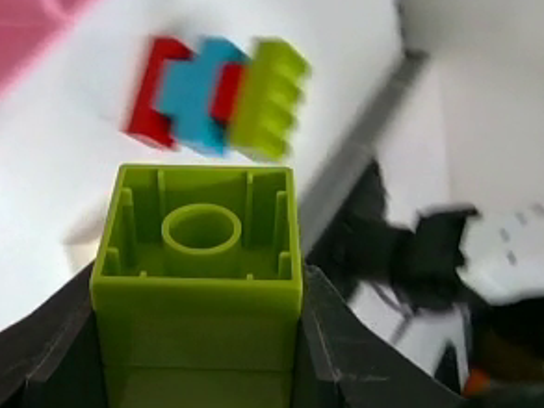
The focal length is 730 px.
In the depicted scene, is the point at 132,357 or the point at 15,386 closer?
the point at 15,386

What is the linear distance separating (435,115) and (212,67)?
21.27 inches

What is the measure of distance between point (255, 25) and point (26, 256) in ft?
0.848

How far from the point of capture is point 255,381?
0.396ft

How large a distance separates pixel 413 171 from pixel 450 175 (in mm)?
135

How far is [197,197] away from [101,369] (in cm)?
3.5

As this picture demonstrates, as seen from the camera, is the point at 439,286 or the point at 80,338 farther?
the point at 439,286

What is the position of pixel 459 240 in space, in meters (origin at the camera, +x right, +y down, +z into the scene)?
(0.157, 0.030, 0.625)

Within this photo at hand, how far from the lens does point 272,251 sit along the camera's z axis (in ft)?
0.437

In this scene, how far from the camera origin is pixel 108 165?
0.428 m

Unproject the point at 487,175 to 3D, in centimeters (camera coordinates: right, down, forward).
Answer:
(27.3, -3.7, 95.0)

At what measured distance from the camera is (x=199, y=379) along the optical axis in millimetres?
121

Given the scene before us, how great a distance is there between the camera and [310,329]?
0.105m

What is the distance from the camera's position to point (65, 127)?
39.4 cm

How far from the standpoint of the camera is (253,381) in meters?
0.121

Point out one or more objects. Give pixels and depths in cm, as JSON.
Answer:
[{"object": "yellow-green lego", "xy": [199, 360], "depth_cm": 11.8}]

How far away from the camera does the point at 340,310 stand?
11.4 centimetres
